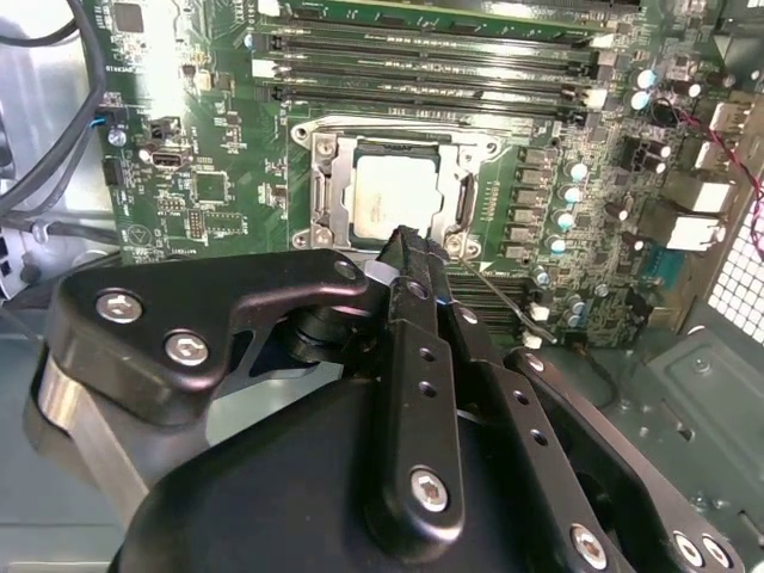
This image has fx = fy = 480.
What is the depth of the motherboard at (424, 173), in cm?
23.4
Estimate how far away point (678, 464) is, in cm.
21.4
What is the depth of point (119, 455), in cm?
6.3
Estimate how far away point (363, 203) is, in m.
0.238
